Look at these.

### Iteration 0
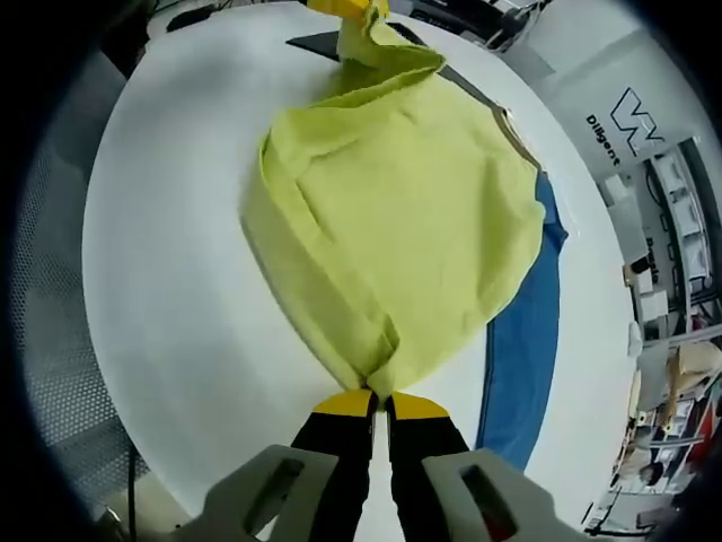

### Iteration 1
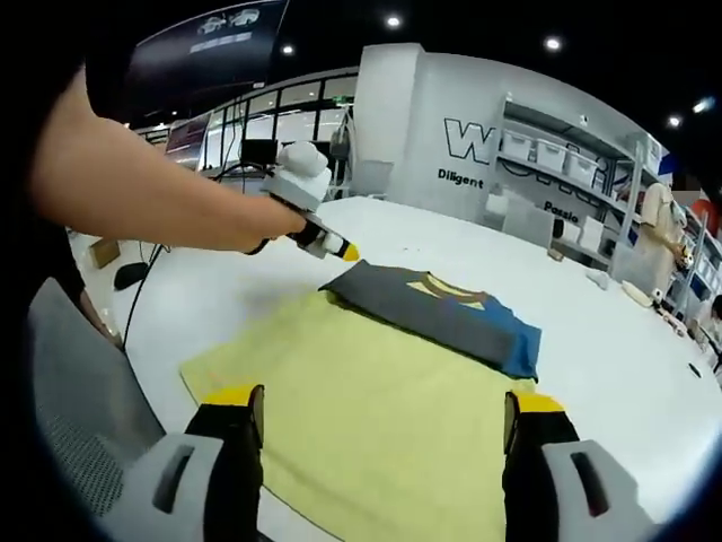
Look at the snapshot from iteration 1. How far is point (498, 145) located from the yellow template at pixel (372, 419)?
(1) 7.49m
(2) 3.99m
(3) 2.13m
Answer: 3
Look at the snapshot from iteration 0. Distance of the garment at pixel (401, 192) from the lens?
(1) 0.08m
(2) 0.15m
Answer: 2
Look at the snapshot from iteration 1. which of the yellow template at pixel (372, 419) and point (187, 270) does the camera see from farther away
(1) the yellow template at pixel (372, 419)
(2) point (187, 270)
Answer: 2
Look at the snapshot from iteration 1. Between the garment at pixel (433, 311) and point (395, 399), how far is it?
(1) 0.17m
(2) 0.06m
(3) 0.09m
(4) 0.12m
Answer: 1
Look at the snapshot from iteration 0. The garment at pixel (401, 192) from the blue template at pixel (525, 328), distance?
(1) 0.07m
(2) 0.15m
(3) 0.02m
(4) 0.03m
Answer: 2
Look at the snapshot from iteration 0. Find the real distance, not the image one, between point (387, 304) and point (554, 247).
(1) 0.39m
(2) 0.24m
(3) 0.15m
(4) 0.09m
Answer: 2
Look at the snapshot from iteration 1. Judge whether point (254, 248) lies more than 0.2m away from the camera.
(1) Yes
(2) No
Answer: 1
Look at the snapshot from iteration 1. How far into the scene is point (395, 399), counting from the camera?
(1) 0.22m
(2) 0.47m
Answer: 1
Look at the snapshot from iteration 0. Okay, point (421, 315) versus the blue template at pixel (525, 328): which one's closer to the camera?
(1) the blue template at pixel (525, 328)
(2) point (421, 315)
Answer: 2
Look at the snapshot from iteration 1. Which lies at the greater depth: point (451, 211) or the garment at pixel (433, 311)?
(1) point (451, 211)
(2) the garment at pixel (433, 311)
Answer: 1
